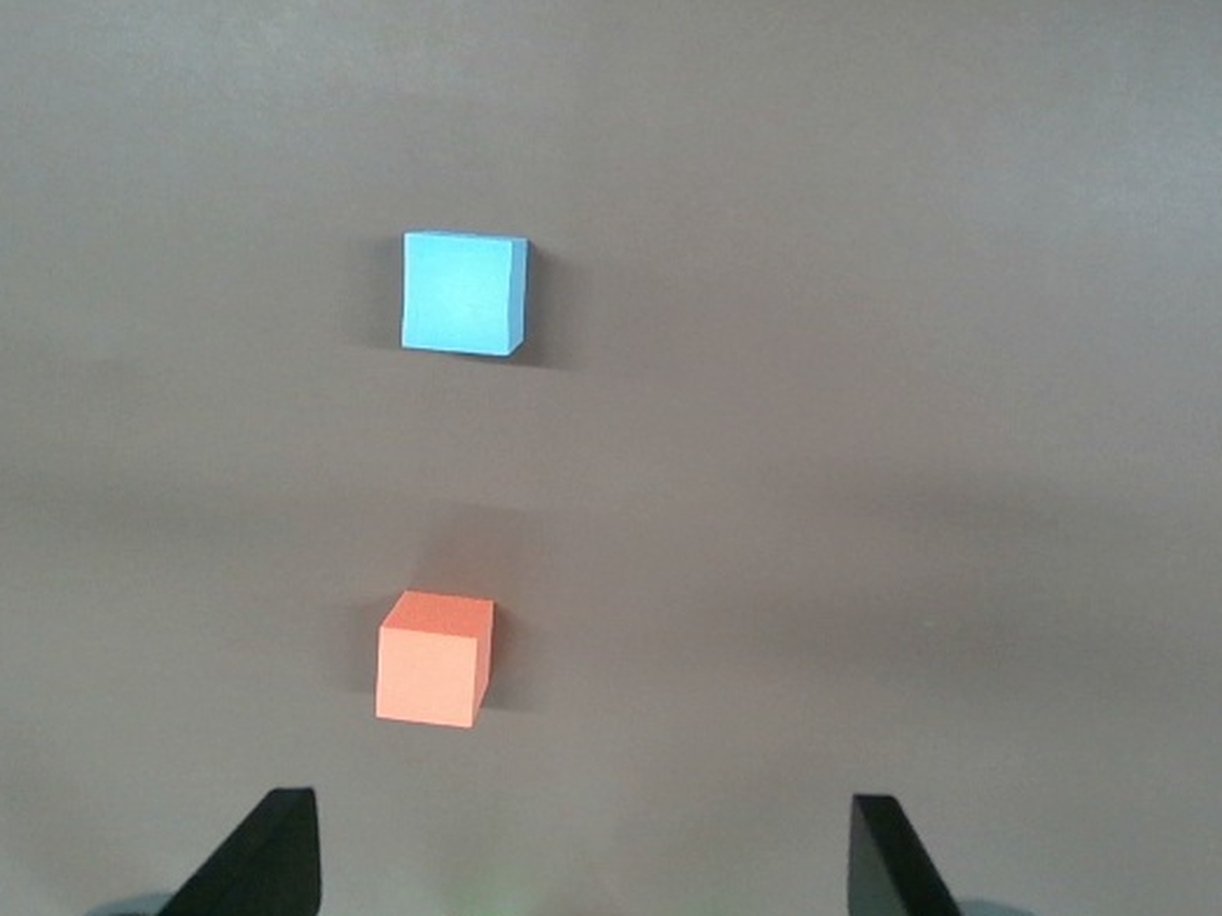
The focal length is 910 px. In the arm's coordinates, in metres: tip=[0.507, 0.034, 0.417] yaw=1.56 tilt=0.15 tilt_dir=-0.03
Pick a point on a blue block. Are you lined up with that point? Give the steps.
Blue block: pixel (463, 276)
Where the gripper would land: (631, 404)
Offset right in the picture ≈ -0.088 m
Offset up in the picture ≈ 0.081 m
Picture right, in the arm's axes = (cos(yaw), sin(yaw)) = (cos(1.56), sin(1.56)) = (0.011, 1.000)
Picture up, in the arm's axes = (-sin(yaw), cos(yaw)) = (-1.000, 0.011)
Move = offset right · picture right + offset up · picture up = -0.088 · (0.011, 1.000) + 0.081 · (-1.000, 0.011) = (-0.082, -0.087) m
Target = tip + move = (0.507, 0.034) + (-0.082, -0.087) = (0.425, -0.053) m
Distance to move = √((-0.082)² + (-0.087)²) = 0.120 m
Lined up (within 0.02 m)? 0.120 ≥ 0.02, so no
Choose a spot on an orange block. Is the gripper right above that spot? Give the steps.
Orange block: pixel (438, 634)
Where the gripper would land: (631, 404)
Offset right in the picture ≈ -0.118 m
Offset up in the picture ≈ -0.129 m
Picture right, in the arm's axes = (cos(yaw), sin(yaw)) = (cos(1.56), sin(1.56)) = (0.011, 1.000)
Picture up, in the arm's axes = (-sin(yaw), cos(yaw)) = (-1.000, 0.011)
Move = offset right · picture right + offset up · picture up = -0.118 · (0.011, 1.000) + (-0.129) · (-1.000, 0.011) = (0.128, -0.119) m
Target = tip + move = (0.507, 0.034) + (0.128, -0.119) = (0.635, -0.085) m
Distance to move = √(0.128² + (-0.119)²) = 0.175 m
Lined up (within 0.02 m)? 0.175 ≥ 0.02, so no
